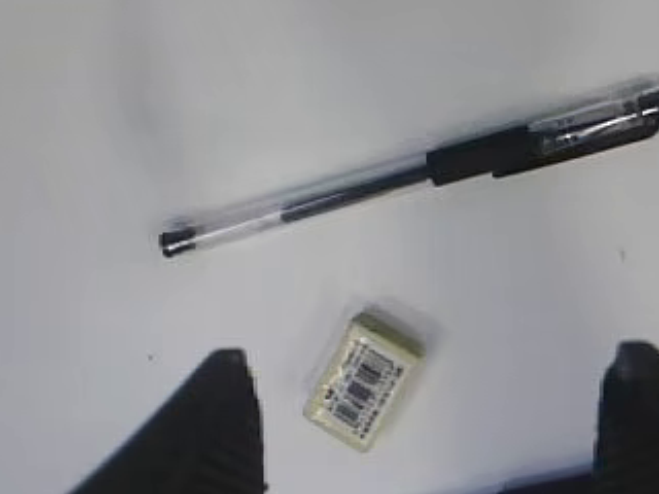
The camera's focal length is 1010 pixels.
In camera coordinates, the eraser seen at (367, 377) has a depth of 28.8 centimetres.
In camera coordinates, the surface at (540, 36) has a depth of 27.0 centimetres.
In camera coordinates, the surface at (655, 398) has a depth of 9.9 centimetres.
In camera coordinates, the surface at (153, 169) has a depth of 30.7 centimetres.
In camera coordinates, the surface at (458, 237) has a depth of 28.5 centimetres.
